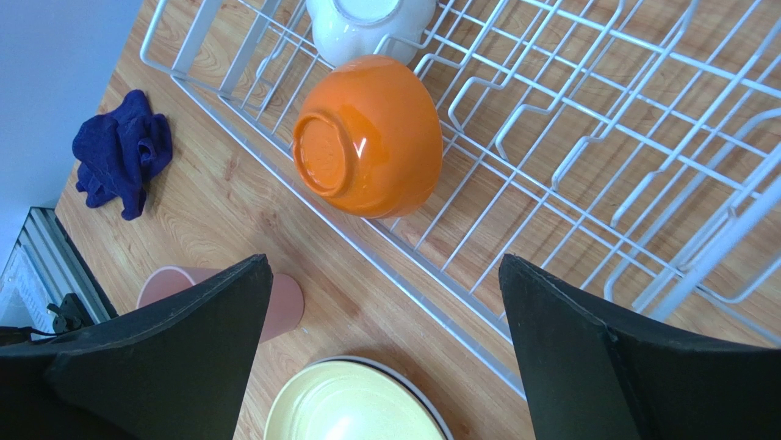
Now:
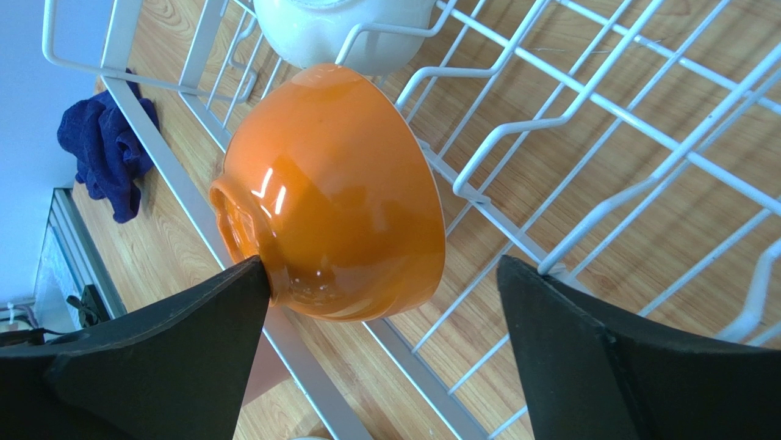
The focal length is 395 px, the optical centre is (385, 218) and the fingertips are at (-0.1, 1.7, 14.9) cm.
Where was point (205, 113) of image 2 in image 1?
[240, 111]
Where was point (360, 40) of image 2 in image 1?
[386, 44]
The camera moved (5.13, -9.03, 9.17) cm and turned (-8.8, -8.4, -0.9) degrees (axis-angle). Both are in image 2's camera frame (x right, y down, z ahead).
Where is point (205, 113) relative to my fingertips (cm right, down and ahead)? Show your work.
Same point in image 1: (240, 111)
Lens distortion: small
Corrected for the turn = (240, 111) rotated by (8.8, 8.4, 0.9) degrees = (299, 47)
Shift in x = 299 - 205 = 94 px
Pixels from centre = 299 - 385 = -86 px
Depth = (focal length · move right - pixels from centre · move ahead) / shift = (395 · 5.13 - (-86) · 9.17) / 94 = (2026.35 - (-788.62)) / 94 = 2814.97 / 94 = 29.9 cm
Right of the camera ≈ -13.8 cm
Down from the camera ≈ -8.1 cm
From the fingertips = (right, down, depth) - fingertips = (-13.8, -8.1, 29.9) - (-0.1, 1.7, 14.9) = (-13.7, -9.8, 15.0) cm
Between the fingers? no
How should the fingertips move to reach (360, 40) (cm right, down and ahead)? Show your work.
Same point in image 1: (386, 44)
Lens distortion: small
Corrected for the turn = (386, 44) rotated by (8.8, 8.4, 0.9) degrees = (451, -37)
Shift in x = 451 - 360 = 91 px
Pixels from centre = 451 - 385 = 66 px
Depth = (focal length · move right - pixels from centre · move ahead) / shift = (395 · 5.13 - 66 · 9.17) / 91 = (2026.35 - 605.22) / 91 = 1421.13 / 91 = 15.6 cm
Right of the camera = (x - centre x) · depth / focal length = (360 - 385) · 15.6 / 395 = -1.0 cm
Down from the camera = (y - centre y) · depth / focal length = (40 - 218) · 15.6 / 395 = -7.0 cm
From the fingertips = (right, down, depth) - fingertips = (-1.0, -7.0, 15.6) - (-0.1, 1.7, 14.9) = (-0.9, -8.7, 0.7) cm
Between the fingers? no
